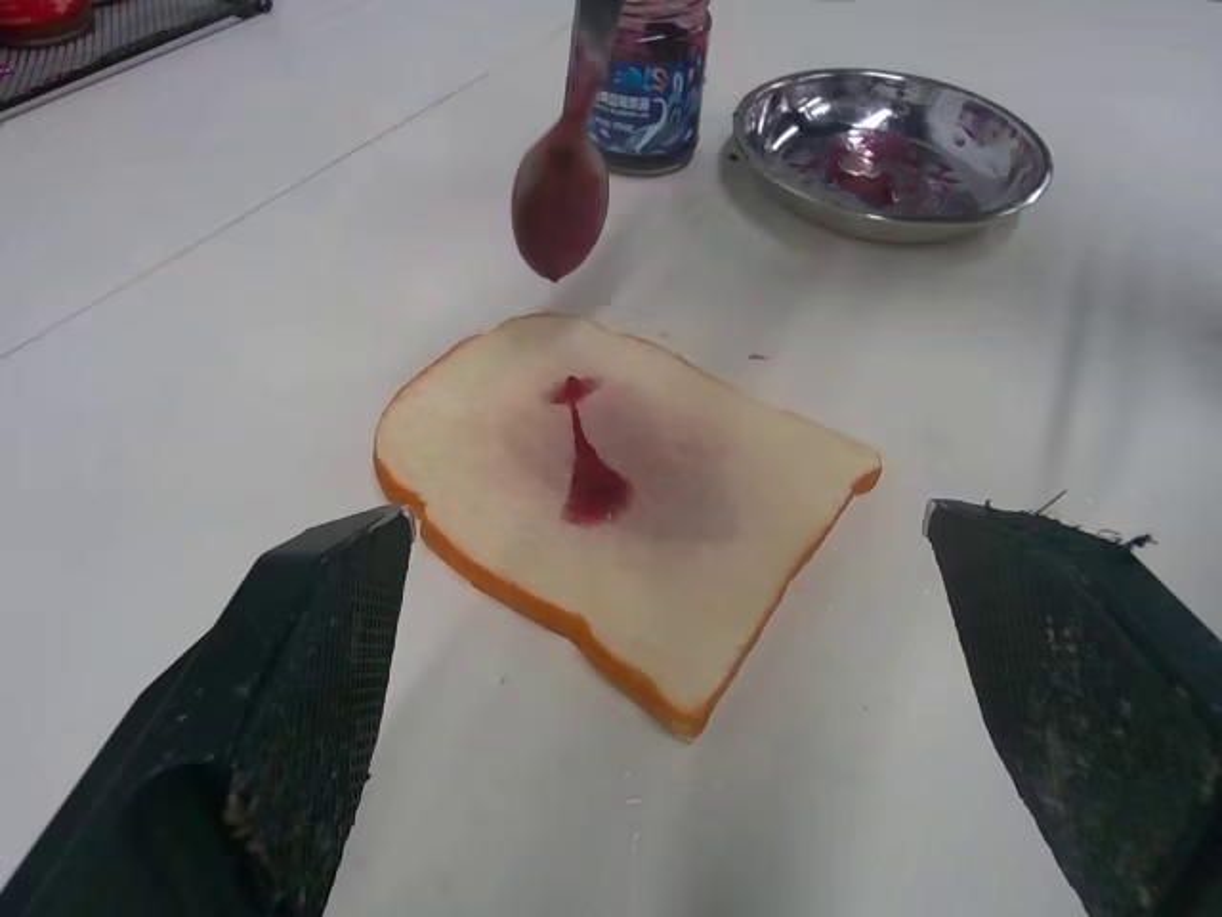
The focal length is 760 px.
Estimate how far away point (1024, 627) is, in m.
0.080
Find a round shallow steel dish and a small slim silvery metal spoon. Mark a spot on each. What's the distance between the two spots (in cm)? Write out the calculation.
Round shallow steel dish: at (890, 149), depth ≈ 36.9 cm
Small slim silvery metal spoon: at (566, 186), depth ≈ 20.2 cm
Offset in the image plane ≈ 17.0 cm
Depth offset = 36.9 - 20.2 = 16.7 cm
Total distance = √(offset in the image plane² + depth offset²) = √(17.0² + 16.7²) = 23.8 cm
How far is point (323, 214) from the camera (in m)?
0.323
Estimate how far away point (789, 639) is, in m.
0.202
